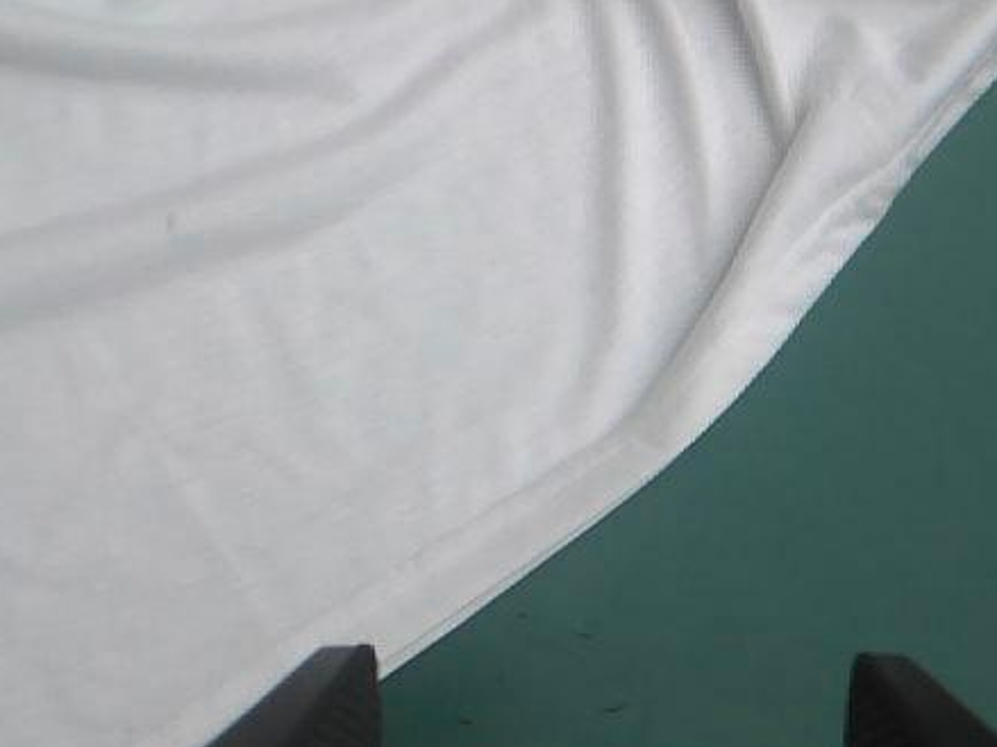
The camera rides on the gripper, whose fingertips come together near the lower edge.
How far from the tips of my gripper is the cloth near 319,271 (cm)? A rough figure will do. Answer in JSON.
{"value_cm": 24}
